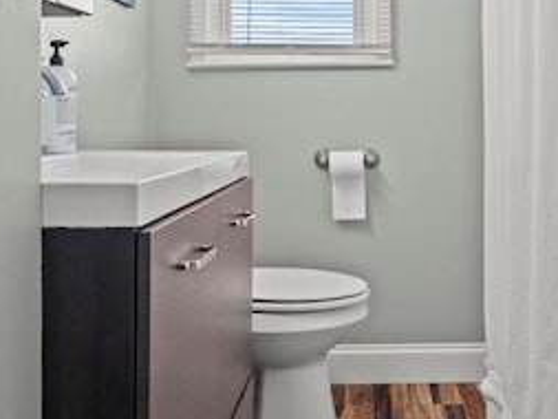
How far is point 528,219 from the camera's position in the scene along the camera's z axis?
1862 millimetres

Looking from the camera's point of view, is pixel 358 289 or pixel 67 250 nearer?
pixel 67 250

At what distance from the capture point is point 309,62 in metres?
2.95

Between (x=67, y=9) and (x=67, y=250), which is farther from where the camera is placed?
(x=67, y=9)

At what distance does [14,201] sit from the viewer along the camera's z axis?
1.10 metres

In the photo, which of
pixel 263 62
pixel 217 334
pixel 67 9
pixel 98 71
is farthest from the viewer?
pixel 263 62

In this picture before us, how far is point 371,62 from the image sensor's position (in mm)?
2927

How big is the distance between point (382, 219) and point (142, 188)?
6.27 feet

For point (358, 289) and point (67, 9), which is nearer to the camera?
point (67, 9)

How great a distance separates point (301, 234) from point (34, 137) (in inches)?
74.4

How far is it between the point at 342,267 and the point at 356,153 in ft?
1.36

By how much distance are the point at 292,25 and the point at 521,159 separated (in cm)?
130

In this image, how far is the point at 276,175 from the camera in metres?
3.00

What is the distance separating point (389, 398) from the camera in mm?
2898

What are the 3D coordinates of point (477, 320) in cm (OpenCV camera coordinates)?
(70, 39, 301)

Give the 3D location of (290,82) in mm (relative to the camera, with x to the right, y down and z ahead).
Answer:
(41, -444, 2972)

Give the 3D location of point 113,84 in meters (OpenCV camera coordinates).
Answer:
(-0.48, -0.37, 2.55)

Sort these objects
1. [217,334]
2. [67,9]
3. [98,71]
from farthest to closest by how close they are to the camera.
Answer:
[98,71], [67,9], [217,334]

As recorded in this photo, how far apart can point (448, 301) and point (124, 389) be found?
6.60ft

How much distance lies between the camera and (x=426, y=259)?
3.00 meters

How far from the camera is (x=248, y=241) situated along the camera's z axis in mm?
2005

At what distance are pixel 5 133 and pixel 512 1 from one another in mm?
1342

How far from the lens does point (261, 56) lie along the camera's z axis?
9.72ft
